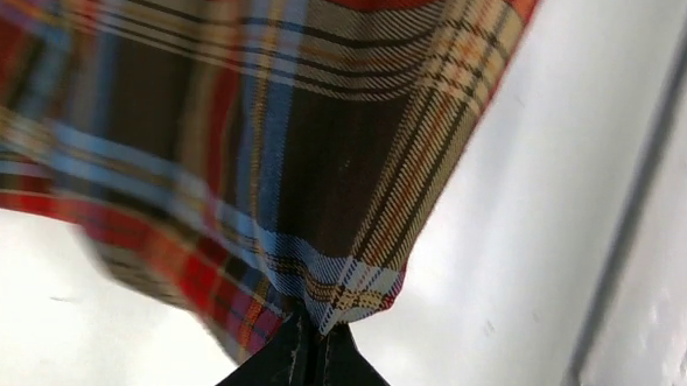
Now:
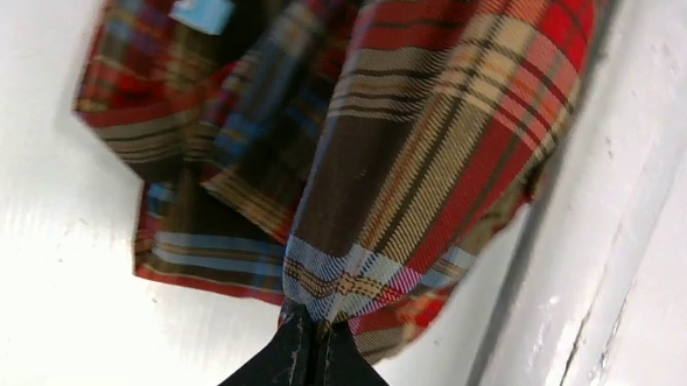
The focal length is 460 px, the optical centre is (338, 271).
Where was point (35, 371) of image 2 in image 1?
[158, 325]
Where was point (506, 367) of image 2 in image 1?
[616, 346]
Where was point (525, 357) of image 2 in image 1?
[637, 335]
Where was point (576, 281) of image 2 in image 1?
out of view
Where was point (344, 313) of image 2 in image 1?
moved
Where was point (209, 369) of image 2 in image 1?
hidden
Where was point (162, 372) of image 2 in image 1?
hidden
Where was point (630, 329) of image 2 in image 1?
out of view
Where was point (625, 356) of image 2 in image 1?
out of view
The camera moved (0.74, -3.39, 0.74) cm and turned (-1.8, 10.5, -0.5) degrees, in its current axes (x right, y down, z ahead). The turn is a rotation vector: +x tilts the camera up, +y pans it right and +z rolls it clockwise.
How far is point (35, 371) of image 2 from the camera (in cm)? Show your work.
Match in image 1: (158, 325)
Lens distortion: small
Without the rotation = (158, 325) rotated by (1.8, -10.5, 0.5) degrees = (52, 313)
Disparity in y = 313 - 371 = -58 px
Pixels from centre = 313 - 271 = 42 px
Depth = (focal length * move down - pixels from centre * move ahead) / disparity = (460 * (-3.39) - 42 * 0.74) / (-58) = (-1559.4 - 31.08) / (-58) = -1590.48 / (-58) = 27.4 cm
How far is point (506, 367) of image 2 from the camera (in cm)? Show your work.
Match in image 1: (616, 346)
Lens distortion: small
Without the rotation = (616, 346) rotated by (1.8, -10.5, 0.5) degrees = (510, 327)
Disparity in y = 327 - 367 = -40 px
Pixels from centre = 327 - 271 = 56 px
Depth = (focal length * move down - pixels from centre * move ahead) / disparity = (460 * (-3.39) - 56 * 0.74) / (-40) = (-1559.4 - 41.44) / (-40) = -1600.84 / (-40) = 40.0 cm
